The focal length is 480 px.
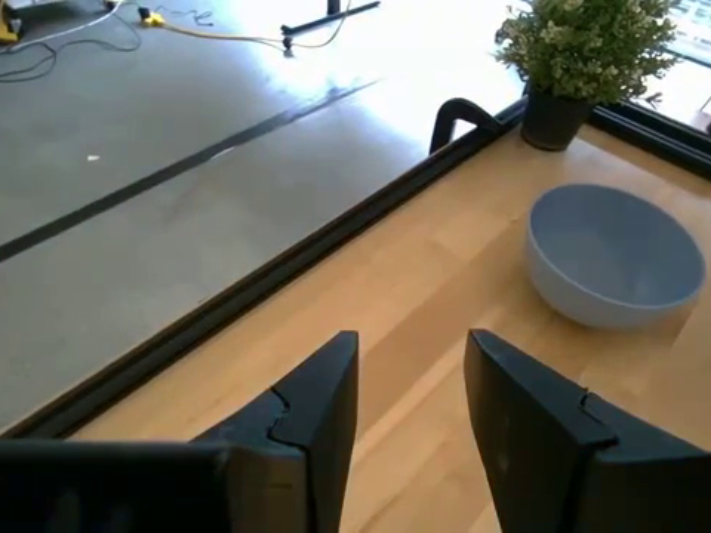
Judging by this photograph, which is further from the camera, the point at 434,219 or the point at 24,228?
the point at 24,228

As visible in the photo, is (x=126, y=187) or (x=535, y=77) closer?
(x=535, y=77)

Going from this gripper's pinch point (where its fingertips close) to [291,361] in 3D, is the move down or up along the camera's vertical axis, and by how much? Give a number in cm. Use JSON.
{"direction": "down", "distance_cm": 5.7}

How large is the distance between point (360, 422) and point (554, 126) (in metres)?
0.433

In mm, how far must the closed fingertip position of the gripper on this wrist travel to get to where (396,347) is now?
300

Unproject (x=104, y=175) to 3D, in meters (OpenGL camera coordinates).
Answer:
(-0.982, 0.356, -1.896)

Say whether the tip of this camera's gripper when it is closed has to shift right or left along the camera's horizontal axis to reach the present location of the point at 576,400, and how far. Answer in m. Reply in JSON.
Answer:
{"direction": "right", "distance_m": 0.020}

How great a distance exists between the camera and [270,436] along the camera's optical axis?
0.061 meters

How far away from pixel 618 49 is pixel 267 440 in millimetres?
548

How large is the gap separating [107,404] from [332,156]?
1788 millimetres

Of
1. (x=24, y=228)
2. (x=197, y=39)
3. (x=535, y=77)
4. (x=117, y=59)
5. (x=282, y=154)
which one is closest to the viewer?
(x=535, y=77)

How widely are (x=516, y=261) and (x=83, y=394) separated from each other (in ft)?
1.290

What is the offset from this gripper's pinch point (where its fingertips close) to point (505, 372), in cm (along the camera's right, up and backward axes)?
(1.2, 0.2, 2.8)

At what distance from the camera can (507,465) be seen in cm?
7.9

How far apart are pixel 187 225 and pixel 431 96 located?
1.405 metres

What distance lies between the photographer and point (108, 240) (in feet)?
5.444

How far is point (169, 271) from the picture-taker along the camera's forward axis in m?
1.581

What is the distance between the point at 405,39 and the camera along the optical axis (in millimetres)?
2871

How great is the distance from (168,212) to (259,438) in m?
1.851

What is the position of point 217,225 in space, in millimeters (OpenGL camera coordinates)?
(-496, 146, -1735)

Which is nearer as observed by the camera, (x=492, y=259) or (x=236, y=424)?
(x=236, y=424)

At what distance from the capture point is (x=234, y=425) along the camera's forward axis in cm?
6.5

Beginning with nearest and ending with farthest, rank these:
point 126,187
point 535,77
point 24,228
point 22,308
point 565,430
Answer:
point 565,430 < point 535,77 < point 22,308 < point 24,228 < point 126,187

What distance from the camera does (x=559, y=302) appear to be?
0.397 meters

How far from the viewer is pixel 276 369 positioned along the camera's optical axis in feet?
1.261

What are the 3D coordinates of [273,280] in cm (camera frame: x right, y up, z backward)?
(-7.3, -1.3, -43.0)

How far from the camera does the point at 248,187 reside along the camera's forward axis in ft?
6.184
